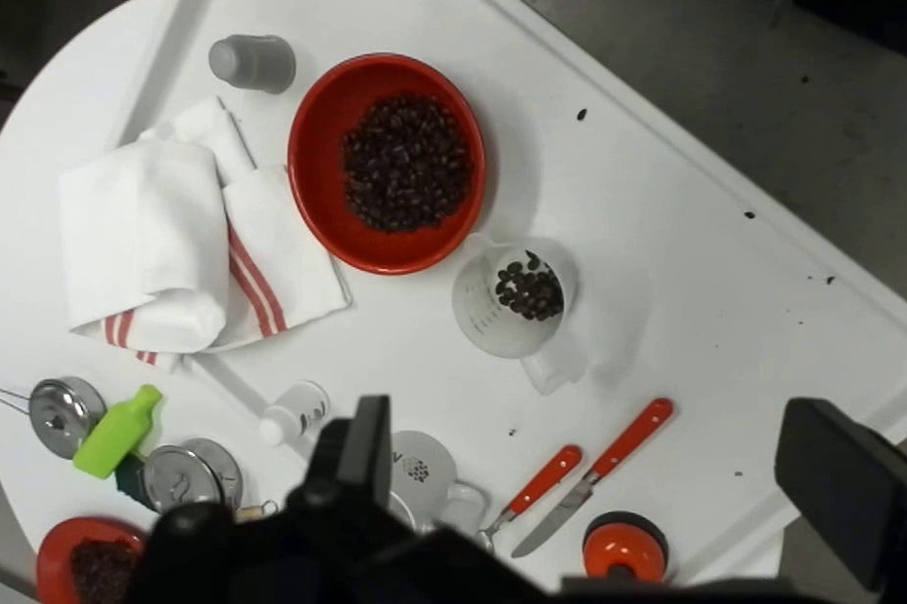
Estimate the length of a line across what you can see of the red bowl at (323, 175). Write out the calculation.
True span: about 16.3 cm
Opposite edges: (387, 54), (387, 275)
Span in the image = 275 - 54 = 221 px
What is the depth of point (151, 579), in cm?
9.6
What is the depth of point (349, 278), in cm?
63.9
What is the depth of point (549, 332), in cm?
58.4
